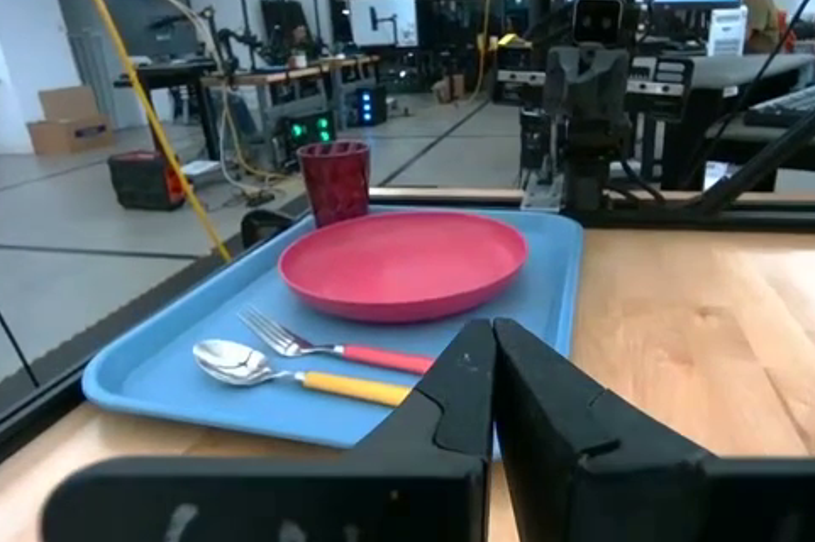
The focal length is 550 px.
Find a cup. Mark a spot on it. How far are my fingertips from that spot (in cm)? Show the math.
Where the fingertips would meet: pixel (492, 353), depth: about 11.0 cm
Cup: pixel (334, 183), depth: about 65.8 cm
Ahead = object depth - fingertip depth = 65.8 - 11.0 = 54.8 cm
Right of the fingertips: about -13.8 cm
Down from the fingertips: about -10.7 cm
Total distance = sqrt(ahead^2 + right^2 + down^2) = sqrt(54.8^2 + (-13.8)^2 + (-10.7)^2) = 57.5 cm
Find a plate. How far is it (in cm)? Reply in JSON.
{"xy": [402, 265], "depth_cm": 60.6}
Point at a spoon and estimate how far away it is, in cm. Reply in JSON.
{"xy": [234, 363], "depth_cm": 41.3}
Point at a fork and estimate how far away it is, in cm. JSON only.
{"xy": [339, 351], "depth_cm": 44.0}
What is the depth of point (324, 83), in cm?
551.0
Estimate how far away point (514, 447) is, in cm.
8.6
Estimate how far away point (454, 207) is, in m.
0.804
